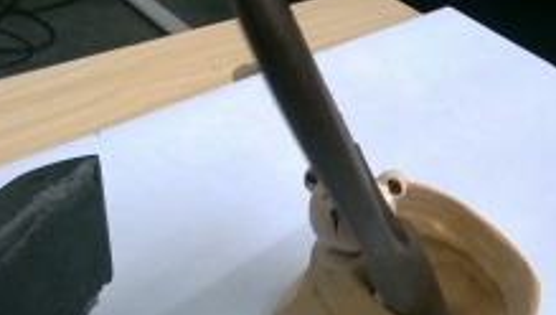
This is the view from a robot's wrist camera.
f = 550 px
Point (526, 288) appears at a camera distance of 19cm.
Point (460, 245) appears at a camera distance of 21cm.
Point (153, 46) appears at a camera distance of 44cm.
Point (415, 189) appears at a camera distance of 22cm.
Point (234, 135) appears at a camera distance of 34cm.
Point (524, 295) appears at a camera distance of 19cm.
